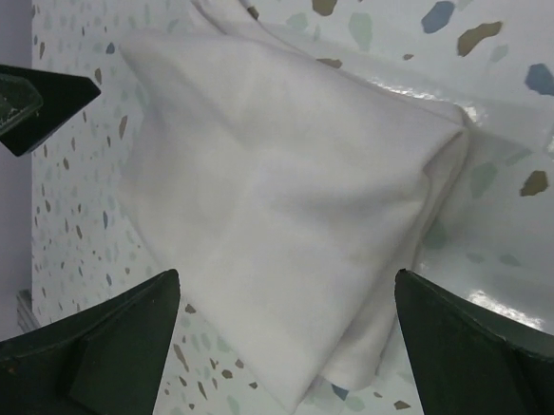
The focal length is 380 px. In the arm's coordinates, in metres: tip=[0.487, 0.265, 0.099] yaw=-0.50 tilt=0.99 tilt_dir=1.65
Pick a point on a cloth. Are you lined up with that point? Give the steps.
Cloth: pixel (285, 180)
Spot straight below the gripper: (353, 261)
Gap right in the picture ≈ -0.041 m
Gap up in the picture ≈ 0.041 m
Picture right, in the arm's axes = (cos(yaw), sin(yaw)) = (cos(-0.50), sin(-0.50)) = (0.878, -0.479)
Picture up, in the arm's axes = (-sin(yaw), cos(yaw)) = (0.479, 0.878)
Move = gap right × picture right + gap up × picture up = -0.041 × (0.878, -0.479) + 0.041 × (0.479, 0.878) = (-0.016, 0.056) m
Target = tip + move = (0.487, 0.265) + (-0.016, 0.056) = (0.471, 0.321) m
Distance to move = √((-0.016)² + 0.056²) = 0.058 m
Lined up (within 0.02 m)? 0.058 ≥ 0.02, so no
